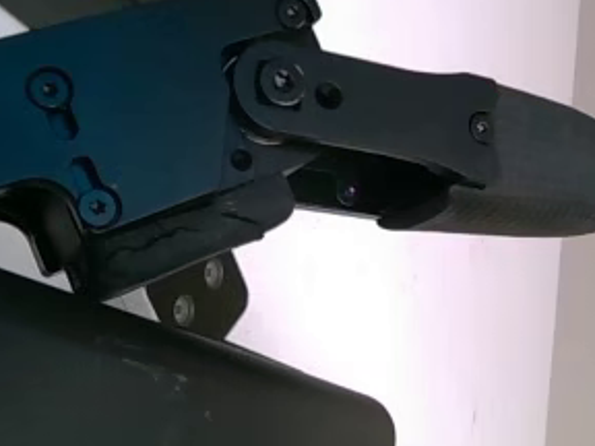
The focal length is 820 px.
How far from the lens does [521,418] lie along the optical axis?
1.875 ft

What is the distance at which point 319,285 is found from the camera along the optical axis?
0.334m

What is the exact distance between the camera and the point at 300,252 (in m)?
0.323

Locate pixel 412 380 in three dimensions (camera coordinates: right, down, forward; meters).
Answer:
(0.058, 0.080, 0.410)

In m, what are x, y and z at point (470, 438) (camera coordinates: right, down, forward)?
(0.103, 0.129, 0.484)

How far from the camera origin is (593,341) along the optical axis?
67.0cm

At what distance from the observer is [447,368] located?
448 millimetres

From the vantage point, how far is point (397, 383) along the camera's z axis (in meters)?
0.396

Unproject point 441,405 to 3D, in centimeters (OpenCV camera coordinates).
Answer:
(7.9, 10.0, 44.4)

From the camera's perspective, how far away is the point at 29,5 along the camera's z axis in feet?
0.665

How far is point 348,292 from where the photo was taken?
1.156 feet

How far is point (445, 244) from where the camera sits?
0.450 meters
